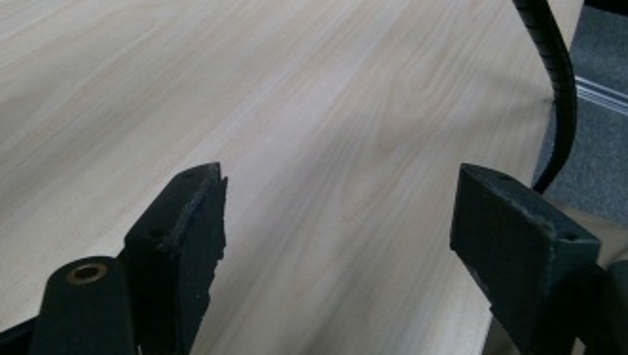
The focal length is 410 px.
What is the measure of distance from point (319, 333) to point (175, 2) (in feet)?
0.733

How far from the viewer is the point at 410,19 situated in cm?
27.0

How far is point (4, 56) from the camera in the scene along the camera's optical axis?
224mm

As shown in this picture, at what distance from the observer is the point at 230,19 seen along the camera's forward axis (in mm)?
257

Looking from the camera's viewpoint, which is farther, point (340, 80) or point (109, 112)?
point (340, 80)

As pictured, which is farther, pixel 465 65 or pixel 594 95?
pixel 594 95

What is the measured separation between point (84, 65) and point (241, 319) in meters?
0.169

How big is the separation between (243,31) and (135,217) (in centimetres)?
13.6

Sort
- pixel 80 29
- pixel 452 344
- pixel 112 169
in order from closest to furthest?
pixel 452 344
pixel 112 169
pixel 80 29

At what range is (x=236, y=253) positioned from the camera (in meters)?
0.169

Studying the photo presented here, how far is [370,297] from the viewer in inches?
6.42

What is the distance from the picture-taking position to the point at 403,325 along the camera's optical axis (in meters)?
0.158

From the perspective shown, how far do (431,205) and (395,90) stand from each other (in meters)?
0.075

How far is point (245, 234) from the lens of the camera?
174 millimetres

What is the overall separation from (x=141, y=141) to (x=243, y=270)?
0.085 meters

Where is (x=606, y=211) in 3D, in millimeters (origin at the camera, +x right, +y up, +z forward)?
(665, -78, 951)

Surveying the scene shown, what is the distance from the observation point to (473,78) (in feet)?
0.788

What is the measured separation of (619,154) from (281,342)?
119.3 cm

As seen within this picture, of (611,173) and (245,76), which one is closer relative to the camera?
(245,76)

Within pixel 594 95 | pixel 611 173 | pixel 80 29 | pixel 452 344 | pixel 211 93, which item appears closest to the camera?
pixel 452 344

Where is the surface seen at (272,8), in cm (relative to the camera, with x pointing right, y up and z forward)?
(-2.8, 11.1, 26.7)

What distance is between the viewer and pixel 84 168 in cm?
18.7

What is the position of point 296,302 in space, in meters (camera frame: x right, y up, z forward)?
(-0.007, -0.048, 0.159)
